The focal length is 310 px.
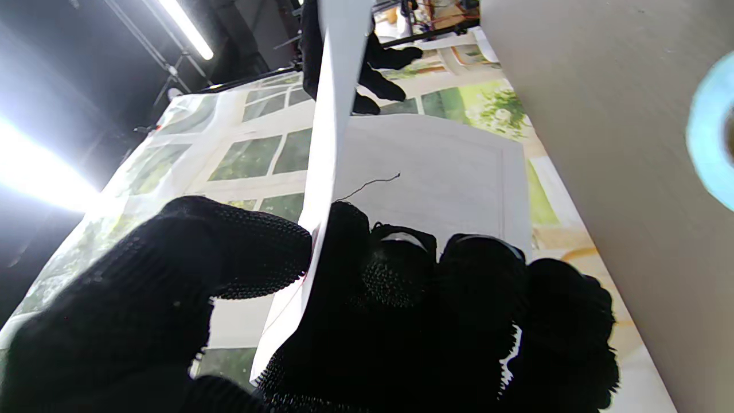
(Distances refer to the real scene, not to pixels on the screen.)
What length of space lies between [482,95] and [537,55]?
0.693ft

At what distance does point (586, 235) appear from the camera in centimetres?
48.5

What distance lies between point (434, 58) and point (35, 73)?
9.195ft

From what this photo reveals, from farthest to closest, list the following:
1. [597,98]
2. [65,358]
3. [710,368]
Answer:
[597,98], [710,368], [65,358]

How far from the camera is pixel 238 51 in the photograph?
386.3 centimetres

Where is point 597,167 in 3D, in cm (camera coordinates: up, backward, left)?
(7.1, -42.5, -32.7)

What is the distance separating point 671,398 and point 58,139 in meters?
3.276

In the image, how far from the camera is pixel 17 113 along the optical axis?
2042 millimetres

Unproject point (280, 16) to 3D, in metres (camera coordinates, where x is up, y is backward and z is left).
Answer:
(2.322, -3.583, 0.898)

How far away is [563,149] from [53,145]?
10.133ft

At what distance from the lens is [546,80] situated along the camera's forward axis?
544mm

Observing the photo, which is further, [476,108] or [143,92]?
[143,92]

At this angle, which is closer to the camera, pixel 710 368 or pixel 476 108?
pixel 710 368

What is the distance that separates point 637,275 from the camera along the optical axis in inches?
14.68

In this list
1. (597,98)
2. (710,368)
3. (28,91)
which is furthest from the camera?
(28,91)

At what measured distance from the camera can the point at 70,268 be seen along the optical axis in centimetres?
73.5

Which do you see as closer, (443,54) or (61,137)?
(443,54)

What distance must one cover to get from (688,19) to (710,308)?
243mm

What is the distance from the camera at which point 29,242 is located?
6.846 ft

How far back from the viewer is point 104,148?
2558 mm

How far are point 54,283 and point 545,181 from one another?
3.518 feet

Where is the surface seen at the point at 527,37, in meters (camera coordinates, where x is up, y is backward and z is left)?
(0.344, -0.589, -0.321)

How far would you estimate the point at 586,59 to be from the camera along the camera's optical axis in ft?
1.323
